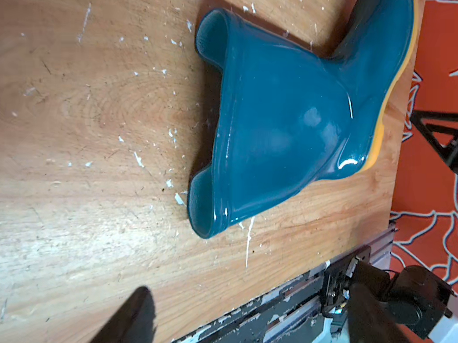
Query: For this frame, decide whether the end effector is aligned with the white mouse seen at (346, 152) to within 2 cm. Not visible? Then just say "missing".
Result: missing
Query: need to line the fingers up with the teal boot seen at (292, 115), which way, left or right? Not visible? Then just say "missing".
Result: Confirmed: right.
